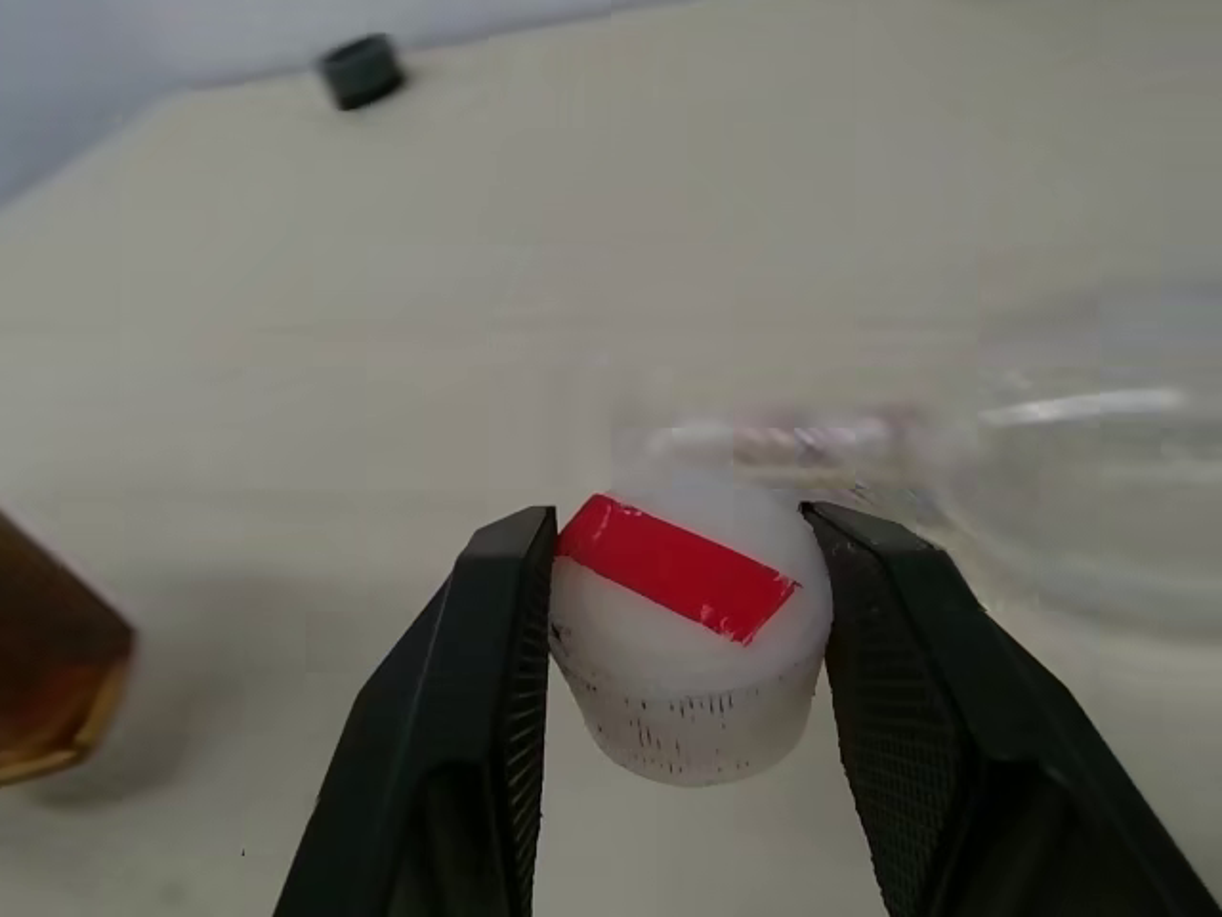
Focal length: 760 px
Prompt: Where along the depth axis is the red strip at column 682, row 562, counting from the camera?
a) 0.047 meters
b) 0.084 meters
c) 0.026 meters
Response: b

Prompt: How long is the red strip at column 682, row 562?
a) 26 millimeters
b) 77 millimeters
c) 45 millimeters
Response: a

